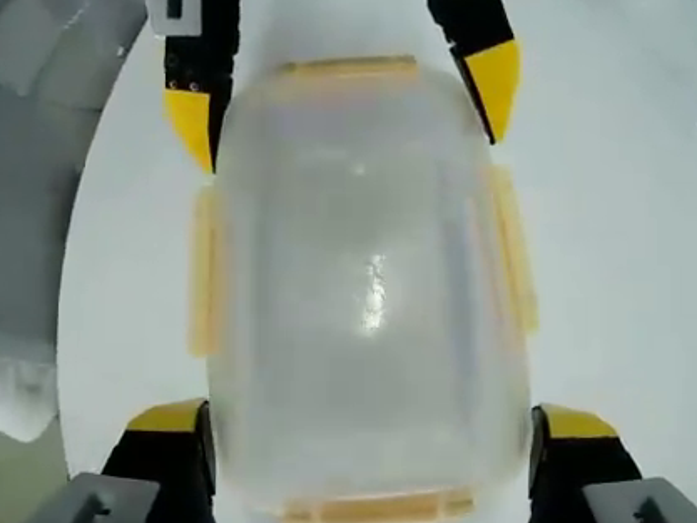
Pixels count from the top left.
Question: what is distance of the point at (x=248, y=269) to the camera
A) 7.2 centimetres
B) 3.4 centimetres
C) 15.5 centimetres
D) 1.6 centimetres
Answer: C

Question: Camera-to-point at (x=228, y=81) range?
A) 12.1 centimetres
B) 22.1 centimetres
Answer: A

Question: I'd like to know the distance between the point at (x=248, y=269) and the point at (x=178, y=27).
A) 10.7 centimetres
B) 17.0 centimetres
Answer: A

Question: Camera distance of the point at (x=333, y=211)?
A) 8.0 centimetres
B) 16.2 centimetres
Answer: B

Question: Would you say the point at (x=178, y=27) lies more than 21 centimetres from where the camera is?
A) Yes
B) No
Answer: B

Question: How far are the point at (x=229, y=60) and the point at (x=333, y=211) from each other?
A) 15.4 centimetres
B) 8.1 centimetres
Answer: B

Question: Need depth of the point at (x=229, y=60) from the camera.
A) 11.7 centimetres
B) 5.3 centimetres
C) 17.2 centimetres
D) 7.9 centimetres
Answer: A

